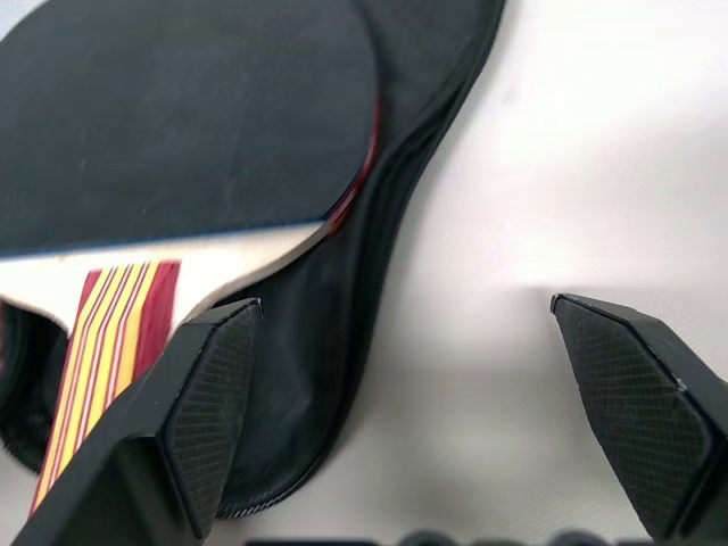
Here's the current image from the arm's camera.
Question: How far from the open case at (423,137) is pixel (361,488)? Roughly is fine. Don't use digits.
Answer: Ten centimetres.

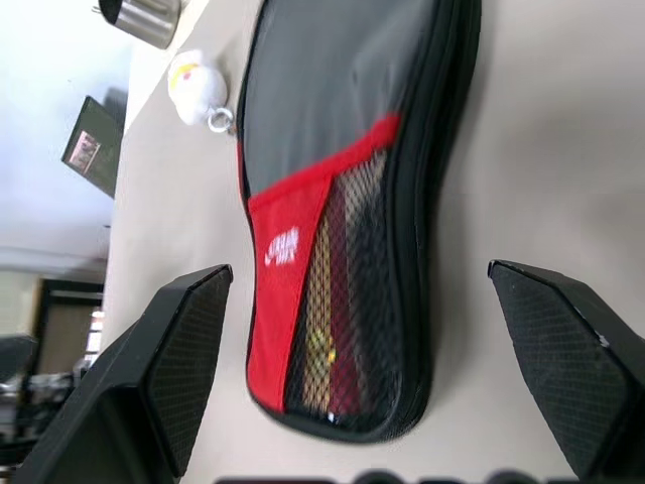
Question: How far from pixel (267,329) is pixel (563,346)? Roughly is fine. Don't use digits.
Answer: Fifteen centimetres.

